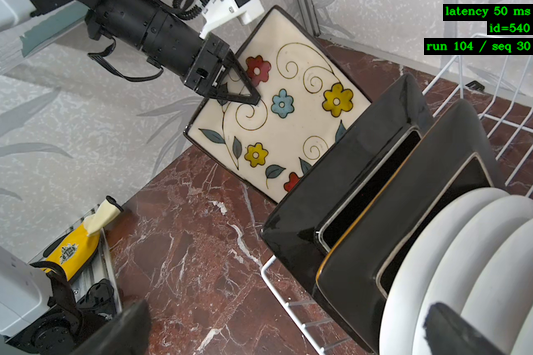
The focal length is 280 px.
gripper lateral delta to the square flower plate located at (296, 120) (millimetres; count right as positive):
24
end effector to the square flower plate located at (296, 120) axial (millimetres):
337
